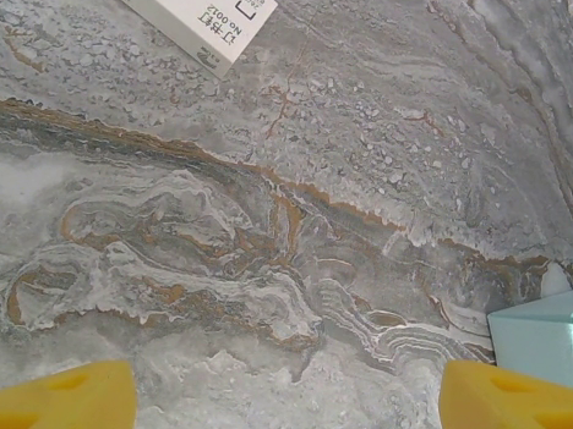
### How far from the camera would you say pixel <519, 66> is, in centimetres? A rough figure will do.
23 centimetres

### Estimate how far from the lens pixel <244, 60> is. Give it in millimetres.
175 millimetres

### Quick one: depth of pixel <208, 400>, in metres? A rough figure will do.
0.15 metres

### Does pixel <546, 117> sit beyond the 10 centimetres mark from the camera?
Yes

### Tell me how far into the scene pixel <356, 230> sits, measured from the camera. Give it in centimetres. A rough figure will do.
18 centimetres

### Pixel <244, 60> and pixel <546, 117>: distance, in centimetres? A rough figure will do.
16 centimetres

